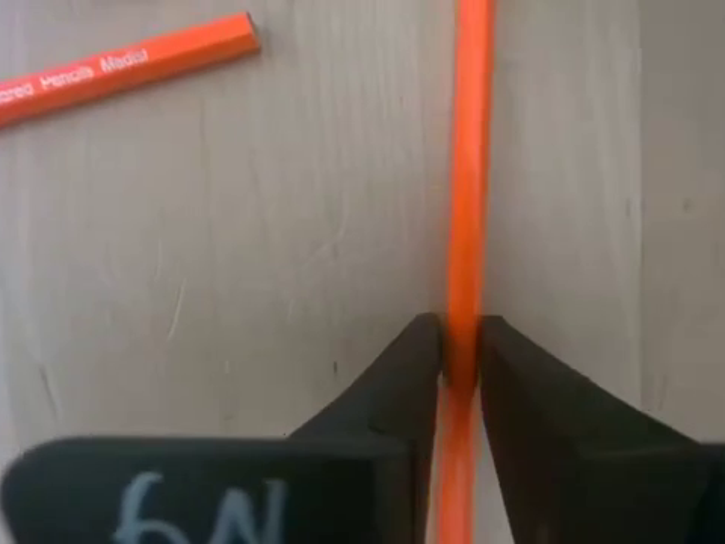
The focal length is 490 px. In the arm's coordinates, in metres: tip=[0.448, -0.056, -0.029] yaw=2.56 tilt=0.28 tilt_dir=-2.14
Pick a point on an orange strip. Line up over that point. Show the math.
Orange strip: at (101, 82)
Going straight down, the gripper lands at: (454, 355)
Error right in the image ~ -0.060 m
Error up in the image ~ 0.051 m
Image right, in the arm's axes = (cos(yaw), sin(yaw)) = (cos(2.56), sin(2.56)) = (-0.836, 0.549)
Image up, in the arm's axes = (-sin(yaw), cos(yaw)) = (-0.549, -0.836)
Move = error right * image right + error up * image up = -0.060 * (-0.836, 0.549) + 0.051 * (-0.549, -0.836) = (0.022, -0.076) m
New position = tip + move = (0.448, -0.056) + (0.022, -0.076) = (0.470, -0.132) m
Distance to move = sqrt(0.022**2 + (-0.076)**2) = 0.079 m
Already lined up (within 0.02 m)? 0.079 >= 0.02, so no
